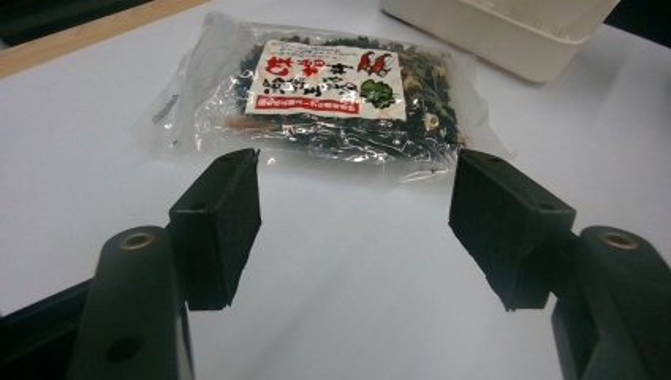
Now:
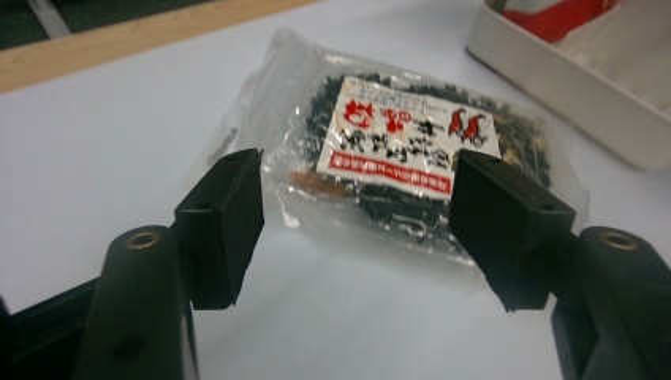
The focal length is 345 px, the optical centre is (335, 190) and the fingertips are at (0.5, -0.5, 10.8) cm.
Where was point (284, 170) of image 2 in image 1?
[217, 117]
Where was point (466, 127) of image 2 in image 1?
[372, 64]
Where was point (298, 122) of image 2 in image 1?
[226, 79]
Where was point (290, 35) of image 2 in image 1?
[219, 16]
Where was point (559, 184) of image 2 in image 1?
[458, 99]
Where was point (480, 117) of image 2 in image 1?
[386, 56]
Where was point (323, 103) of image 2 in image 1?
[249, 63]
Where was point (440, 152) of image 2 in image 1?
[349, 84]
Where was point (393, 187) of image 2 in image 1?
[309, 115]
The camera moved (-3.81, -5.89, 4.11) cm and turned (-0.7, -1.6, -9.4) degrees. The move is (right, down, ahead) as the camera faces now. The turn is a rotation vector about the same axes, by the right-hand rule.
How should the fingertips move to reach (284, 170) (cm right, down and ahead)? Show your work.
Same point in image 1: (217, 117)
Lens distortion: small
Corrected for the turn = (217, 117) rotated by (0.7, 1.6, 9.4) degrees = (241, 96)
Shift in y = 96 - 170 = -74 px
Pixels from centre = 96 - 190 = -94 px
Depth = (focal length * move down - pixels from centre * move ahead) / shift = (345 * (-5.89) - (-94) * 4.11) / (-74) = (-2032.05 - (-386.34)) / (-74) = -1645.71 / (-74) = 22.2 cm
Right of the camera = (x - centre x) * depth / focal length = (284 - 335) * 22.2 / 345 = -3.3 cm
Down from the camera = (y - centre y) * depth / focal length = (170 - 190) * 22.2 / 345 = -1.3 cm
Offset = (right, down, depth) - fingertips = (-3.3, -1.3, 22.2) - (0.5, -0.5, 10.8) = (-3.8, -0.8, 11.4) cm
Is that point where the fingertips would close? no
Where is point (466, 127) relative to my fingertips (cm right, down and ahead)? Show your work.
Same point in image 1: (372, 64)
Lens distortion: small
Corrected for the turn = (372, 64) rotated by (0.7, 1.6, 9.4) degrees = (403, 67)
Shift in x = 403 - 466 = -63 px
Pixels from centre = 403 - 335 = 68 px
Depth = (focal length * move right - pixels from centre * move ahead) / shift = (345 * (-3.81) - 68 * 4.11) / (-63) = (-1314.45 - 279.48) / (-63) = -1593.93 / (-63) = 25.3 cm
Right of the camera = (x - centre x) * depth / focal length = (466 - 335) * 25.3 / 345 = 9.6 cm
Down from the camera = (y - centre y) * depth / focal length = (127 - 190) * 25.3 / 345 = -4.6 cm
Offset = (right, down, depth) - fingertips = (9.6, -4.6, 25.3) - (0.5, -0.5, 10.8) = (9.1, -4.1, 14.5) cm
Is that point where the fingertips would close? no
